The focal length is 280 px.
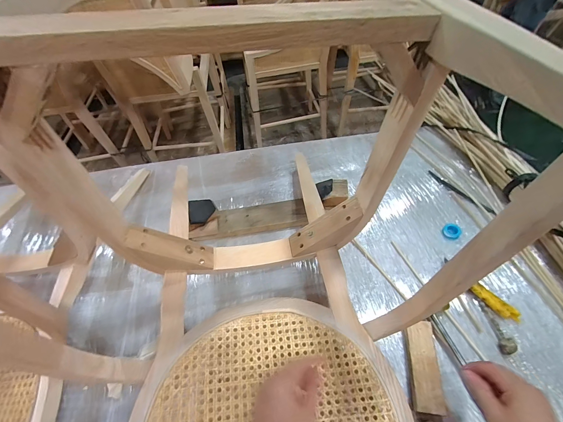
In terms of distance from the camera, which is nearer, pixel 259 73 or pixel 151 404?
pixel 151 404

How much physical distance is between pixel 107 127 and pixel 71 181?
93.19 inches

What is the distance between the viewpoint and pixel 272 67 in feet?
5.114

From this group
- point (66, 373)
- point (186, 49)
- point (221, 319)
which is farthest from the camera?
point (221, 319)

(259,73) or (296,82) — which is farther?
(296,82)

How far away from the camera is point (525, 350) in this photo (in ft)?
1.854

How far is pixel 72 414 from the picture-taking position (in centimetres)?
55.6

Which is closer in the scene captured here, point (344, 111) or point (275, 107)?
point (344, 111)

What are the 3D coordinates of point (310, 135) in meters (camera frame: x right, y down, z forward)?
(0.216, -0.568, 2.071)

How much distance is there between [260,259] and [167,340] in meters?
0.234

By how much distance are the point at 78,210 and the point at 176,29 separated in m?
0.297

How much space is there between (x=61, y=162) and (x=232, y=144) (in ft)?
5.811

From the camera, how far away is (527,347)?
56.8 centimetres

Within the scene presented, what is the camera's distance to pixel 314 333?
52.1 centimetres

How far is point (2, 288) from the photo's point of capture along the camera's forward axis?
0.386 metres

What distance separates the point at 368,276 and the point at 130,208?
730 mm

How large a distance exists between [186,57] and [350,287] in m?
1.265

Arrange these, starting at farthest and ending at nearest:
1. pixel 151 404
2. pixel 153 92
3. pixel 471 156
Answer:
pixel 153 92 → pixel 471 156 → pixel 151 404

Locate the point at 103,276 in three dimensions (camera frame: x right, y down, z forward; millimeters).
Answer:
(-477, 177, 742)

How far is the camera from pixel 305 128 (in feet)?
6.863

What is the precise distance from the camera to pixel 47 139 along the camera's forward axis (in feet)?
1.135

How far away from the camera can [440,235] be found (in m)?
0.736

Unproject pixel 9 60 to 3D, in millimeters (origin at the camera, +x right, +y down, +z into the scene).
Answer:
(-238, -132, 242)
